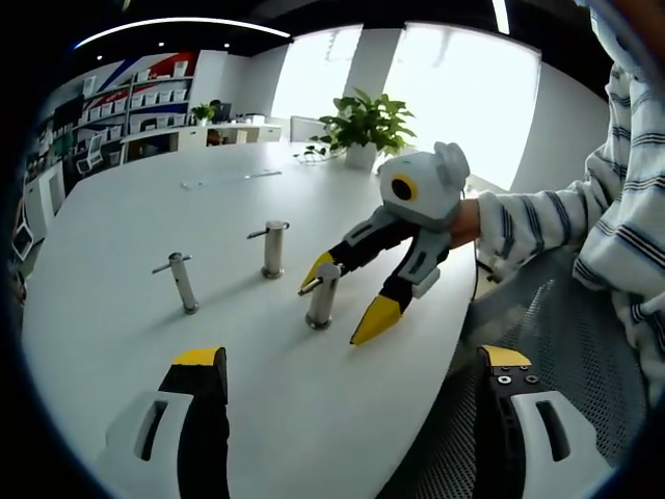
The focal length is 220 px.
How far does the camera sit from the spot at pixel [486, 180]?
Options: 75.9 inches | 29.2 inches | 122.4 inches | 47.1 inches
75.9 inches
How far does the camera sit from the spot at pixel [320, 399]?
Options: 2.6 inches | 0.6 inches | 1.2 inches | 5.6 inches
5.6 inches
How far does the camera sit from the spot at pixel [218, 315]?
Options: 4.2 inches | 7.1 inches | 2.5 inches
7.1 inches
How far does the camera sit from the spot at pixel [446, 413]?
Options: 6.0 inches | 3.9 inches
6.0 inches
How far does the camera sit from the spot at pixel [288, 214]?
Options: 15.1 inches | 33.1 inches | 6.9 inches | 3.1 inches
15.1 inches
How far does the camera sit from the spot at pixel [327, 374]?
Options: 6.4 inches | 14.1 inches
6.4 inches
